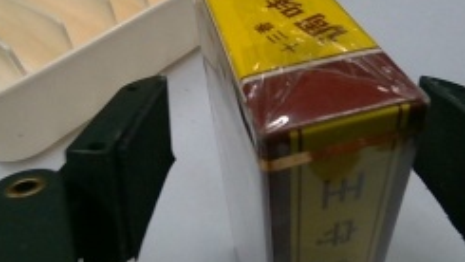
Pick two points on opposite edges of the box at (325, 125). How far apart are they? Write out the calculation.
Real span ≈ 2.3 cm
Edge pixels: (253, 145), (427, 99)
Span in the image = sqrt((427 - 253)^2 + (145 - 99)^2) = 180 px
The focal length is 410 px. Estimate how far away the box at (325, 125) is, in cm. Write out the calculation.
Depth = focal length * real span / span in the image = 410 * 2.3 / 180 = 5.2 cm
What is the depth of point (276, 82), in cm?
5.6
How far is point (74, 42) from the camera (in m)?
0.273
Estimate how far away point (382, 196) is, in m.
0.063
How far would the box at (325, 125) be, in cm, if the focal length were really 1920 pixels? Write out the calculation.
Depth = focal length * real span / span in the image = 1920 * 2.3 / 180 = 24.5 cm
